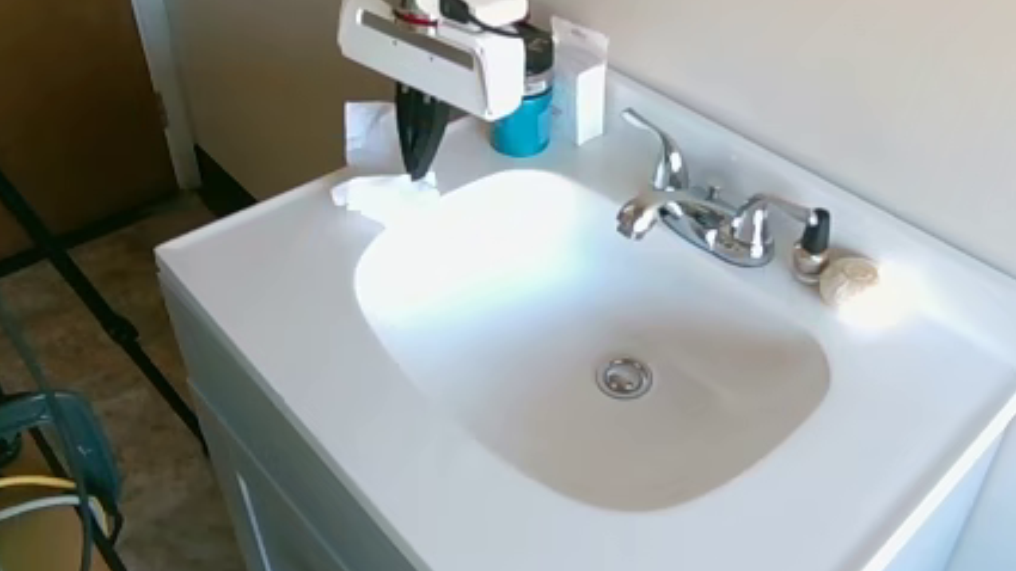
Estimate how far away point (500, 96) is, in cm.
79.1
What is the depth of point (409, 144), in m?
0.879
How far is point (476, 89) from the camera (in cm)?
79.6
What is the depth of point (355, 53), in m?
0.879
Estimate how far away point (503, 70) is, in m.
0.784
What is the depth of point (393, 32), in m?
0.843
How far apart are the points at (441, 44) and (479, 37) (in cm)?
5.5
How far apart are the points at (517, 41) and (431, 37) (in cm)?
7.8
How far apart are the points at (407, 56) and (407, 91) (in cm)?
3.8
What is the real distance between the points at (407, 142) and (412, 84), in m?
0.057
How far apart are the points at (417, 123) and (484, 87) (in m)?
0.107
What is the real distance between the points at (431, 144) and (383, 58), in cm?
8.9
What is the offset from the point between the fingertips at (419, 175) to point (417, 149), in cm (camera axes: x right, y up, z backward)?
0.2, 2.4, 2.5
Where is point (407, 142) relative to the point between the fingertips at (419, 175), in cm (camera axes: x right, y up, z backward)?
-0.7, 3.1, 2.0
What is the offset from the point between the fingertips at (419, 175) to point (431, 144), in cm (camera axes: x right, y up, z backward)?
1.5, 2.9, 2.4
